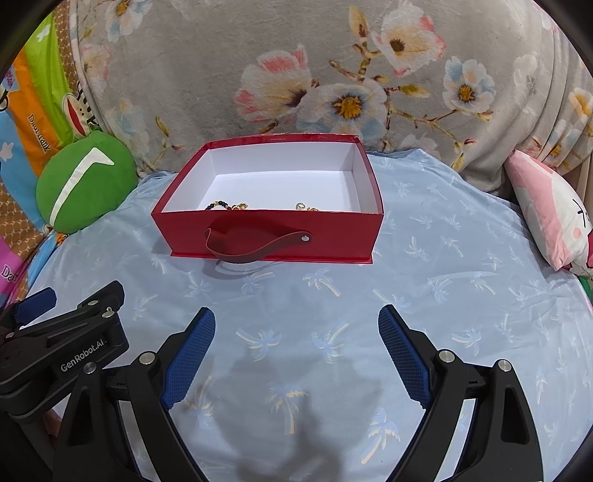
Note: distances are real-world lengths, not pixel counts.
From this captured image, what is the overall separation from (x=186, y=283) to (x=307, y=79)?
0.466 meters

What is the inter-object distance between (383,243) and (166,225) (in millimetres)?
341

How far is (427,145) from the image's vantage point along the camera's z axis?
0.497m

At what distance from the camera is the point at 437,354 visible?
0.214 feet

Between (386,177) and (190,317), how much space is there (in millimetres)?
468

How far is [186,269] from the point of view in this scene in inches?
12.88

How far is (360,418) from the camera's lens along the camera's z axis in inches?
6.79

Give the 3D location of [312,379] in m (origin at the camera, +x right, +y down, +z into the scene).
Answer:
(0.015, 0.133, 0.208)

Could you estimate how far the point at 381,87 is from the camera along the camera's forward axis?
0.394 m

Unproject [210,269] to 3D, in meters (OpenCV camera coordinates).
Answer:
(-0.131, 0.031, 0.327)

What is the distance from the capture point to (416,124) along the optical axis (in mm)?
455

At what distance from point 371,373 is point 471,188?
0.506 m

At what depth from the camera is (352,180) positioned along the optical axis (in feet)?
1.514

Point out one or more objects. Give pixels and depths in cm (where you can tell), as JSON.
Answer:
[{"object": "round green cushion", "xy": [85, 185]}, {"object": "grey floral blanket", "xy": [333, 74], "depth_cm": 38.5}, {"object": "dark red strap handle", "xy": [255, 246]}, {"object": "pale blue sheet", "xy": [426, 296], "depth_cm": 27.7}]

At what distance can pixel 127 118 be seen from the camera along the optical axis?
1.427ft

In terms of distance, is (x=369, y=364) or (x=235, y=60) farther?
(x=235, y=60)

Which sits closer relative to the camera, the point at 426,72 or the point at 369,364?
the point at 369,364

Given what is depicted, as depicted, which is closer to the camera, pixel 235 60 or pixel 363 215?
pixel 363 215
